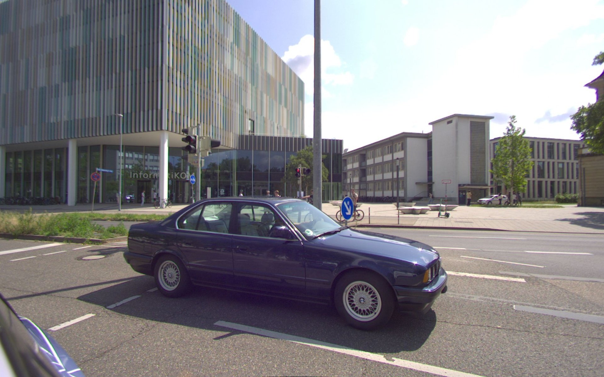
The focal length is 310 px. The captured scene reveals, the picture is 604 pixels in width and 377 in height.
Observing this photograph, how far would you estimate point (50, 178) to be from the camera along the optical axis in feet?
152

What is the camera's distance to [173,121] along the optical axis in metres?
34.3

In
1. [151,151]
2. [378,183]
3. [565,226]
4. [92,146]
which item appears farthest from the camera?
[378,183]

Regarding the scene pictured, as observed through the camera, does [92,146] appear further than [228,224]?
Yes

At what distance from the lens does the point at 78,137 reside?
37.4m

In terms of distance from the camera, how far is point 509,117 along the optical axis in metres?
33.4

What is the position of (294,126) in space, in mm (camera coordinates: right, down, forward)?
(-660, -13169, 69268)

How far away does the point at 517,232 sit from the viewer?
13881 millimetres

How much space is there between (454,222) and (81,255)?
1705cm

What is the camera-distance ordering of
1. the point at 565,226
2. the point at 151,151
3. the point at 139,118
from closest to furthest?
the point at 565,226 → the point at 139,118 → the point at 151,151

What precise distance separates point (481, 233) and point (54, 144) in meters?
49.1

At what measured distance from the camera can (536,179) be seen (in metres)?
62.6

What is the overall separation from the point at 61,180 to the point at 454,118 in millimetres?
57951

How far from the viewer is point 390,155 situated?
56166mm

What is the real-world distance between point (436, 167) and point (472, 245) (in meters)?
44.3

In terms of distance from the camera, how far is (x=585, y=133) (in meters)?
19.9

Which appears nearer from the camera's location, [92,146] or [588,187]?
[588,187]

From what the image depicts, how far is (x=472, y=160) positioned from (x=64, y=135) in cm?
5540

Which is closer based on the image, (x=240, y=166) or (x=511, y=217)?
(x=511, y=217)

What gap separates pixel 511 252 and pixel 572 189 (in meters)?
76.8

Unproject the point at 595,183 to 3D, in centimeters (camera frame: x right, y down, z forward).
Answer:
(3441, -51, 3617)

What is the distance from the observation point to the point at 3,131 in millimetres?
42752

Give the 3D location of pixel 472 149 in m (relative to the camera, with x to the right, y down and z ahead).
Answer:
(26.19, -5.56, 46.98)
